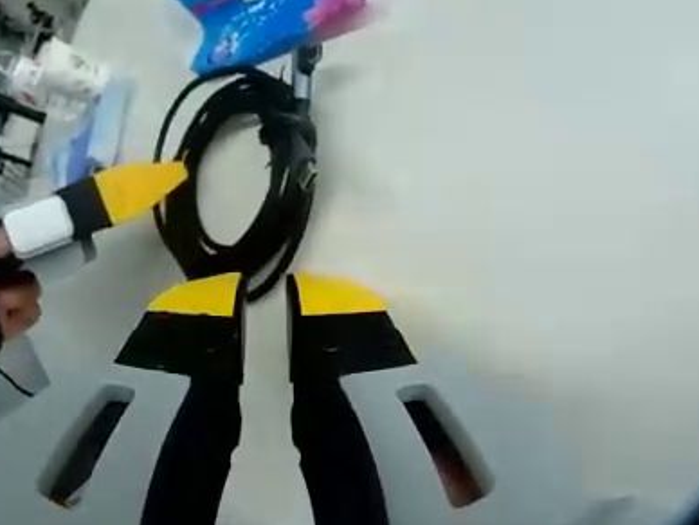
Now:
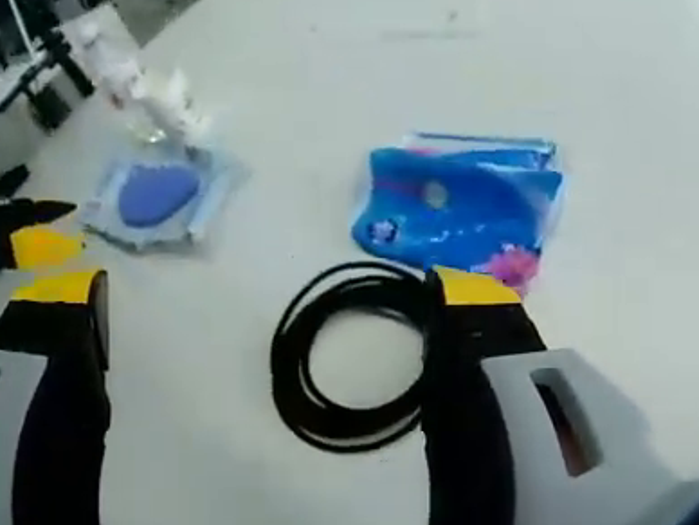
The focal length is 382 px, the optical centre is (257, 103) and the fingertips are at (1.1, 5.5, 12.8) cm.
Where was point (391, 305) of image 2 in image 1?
[248, 109]
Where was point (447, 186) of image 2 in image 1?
out of view
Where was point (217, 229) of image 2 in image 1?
[124, 147]
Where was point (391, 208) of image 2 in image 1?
[220, 26]
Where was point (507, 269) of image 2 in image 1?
[333, 3]
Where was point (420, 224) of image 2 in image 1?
[246, 19]
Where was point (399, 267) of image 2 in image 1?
[237, 70]
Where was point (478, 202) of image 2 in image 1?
out of view
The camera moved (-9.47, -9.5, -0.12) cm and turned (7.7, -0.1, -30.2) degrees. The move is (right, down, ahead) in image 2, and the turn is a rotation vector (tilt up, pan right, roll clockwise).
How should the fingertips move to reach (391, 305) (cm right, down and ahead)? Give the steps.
In image 1: (248, 109)
Lens distortion: too large to triangulate
Depth by eye ≈ 19.2 cm
Right of the camera ≈ 7.9 cm
Down from the camera ≈ 11.9 cm
Offset = (right, down, depth) − fingertips = (7.9, 11.9, 19.2) − (1.1, 5.5, 12.8) = (6.8, 6.4, 6.4) cm
If I closed now, would that point be between the fingertips? no
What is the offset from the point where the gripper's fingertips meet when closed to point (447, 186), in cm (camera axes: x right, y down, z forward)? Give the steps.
In image 1: out of view, so can't triangulate
Depth by eye ≈ 22.2 cm
Right of the camera ≈ 12.4 cm
Down from the camera ≈ 5.4 cm
Offset = (right, down, depth) − fingertips = (12.4, 5.4, 22.2) − (1.1, 5.5, 12.8) = (11.3, -0.1, 9.4) cm
If I closed now, would that point be between the fingertips? no
